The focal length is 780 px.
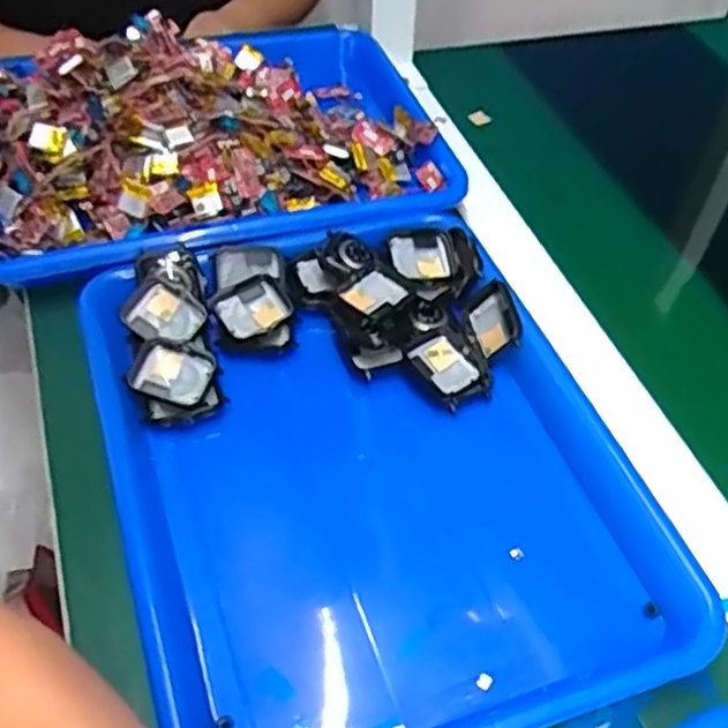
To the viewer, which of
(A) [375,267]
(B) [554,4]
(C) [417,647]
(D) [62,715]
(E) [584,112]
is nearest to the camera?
(D) [62,715]

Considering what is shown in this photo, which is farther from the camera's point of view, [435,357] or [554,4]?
[554,4]

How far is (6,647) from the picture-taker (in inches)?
11.42

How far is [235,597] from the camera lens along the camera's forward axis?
381 millimetres

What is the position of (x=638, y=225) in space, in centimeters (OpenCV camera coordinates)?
(34.2, -16.9, 98.2)

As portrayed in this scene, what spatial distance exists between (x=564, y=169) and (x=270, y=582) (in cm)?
68.0

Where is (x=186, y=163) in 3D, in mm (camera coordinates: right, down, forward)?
(-116, -129, 533)

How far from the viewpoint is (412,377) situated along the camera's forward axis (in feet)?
1.49

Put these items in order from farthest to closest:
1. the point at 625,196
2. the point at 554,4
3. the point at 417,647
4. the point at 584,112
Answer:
the point at 554,4 → the point at 625,196 → the point at 584,112 → the point at 417,647

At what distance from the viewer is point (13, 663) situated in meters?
0.28

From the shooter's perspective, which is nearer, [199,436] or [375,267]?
[199,436]

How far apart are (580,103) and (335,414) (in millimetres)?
562

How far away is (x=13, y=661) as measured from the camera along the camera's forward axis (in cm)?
28.3

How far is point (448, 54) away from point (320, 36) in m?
0.13

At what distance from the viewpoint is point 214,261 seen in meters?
0.49

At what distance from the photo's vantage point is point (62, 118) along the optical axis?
55.9 centimetres

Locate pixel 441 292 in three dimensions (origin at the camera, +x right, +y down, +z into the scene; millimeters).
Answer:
(48, -42, 486)

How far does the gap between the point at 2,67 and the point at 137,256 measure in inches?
9.12

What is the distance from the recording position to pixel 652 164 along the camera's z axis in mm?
934

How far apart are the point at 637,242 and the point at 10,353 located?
735 millimetres

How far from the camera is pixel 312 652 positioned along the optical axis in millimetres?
352

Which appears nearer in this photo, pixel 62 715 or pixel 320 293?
pixel 62 715

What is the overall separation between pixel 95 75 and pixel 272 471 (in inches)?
12.67
